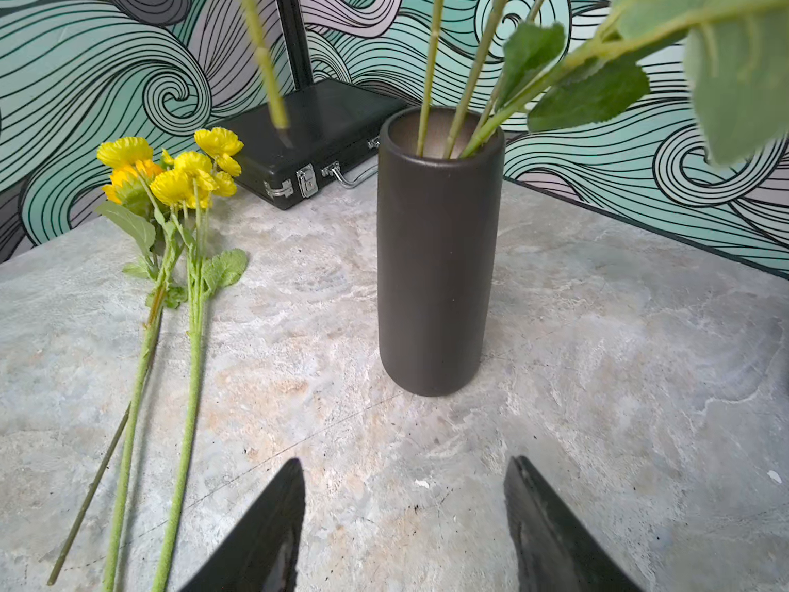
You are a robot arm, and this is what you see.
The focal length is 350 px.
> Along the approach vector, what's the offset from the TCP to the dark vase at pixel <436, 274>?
14.8 cm
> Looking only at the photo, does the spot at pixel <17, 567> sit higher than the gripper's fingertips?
no
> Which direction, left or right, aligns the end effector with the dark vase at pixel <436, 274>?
right
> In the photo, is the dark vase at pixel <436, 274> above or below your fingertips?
above
